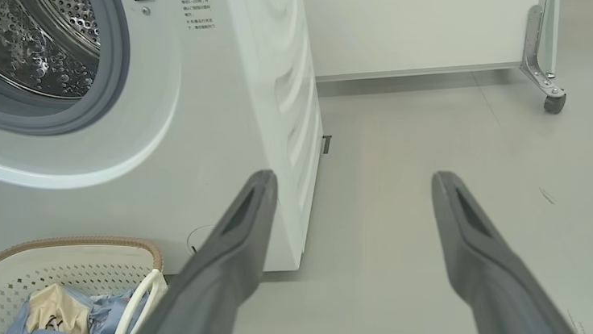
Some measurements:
est. distance point <455, 161> to point <91, 280> (centimetres) = 67.7
distance camera to point <5, 290> (centimetres) = 58.1
nearer item, point <91, 280> vs point <318, 147> = point <91, 280>
camera range to point <365, 243> (centimetres) = 65.1
sensor-to-point <369, 327> distance (centimetres) = 52.5
which farther point <455, 161> or point <47, 134> = point <455, 161>
3D distance between point <365, 243> and point <47, 134> (centimetres) = 47.2
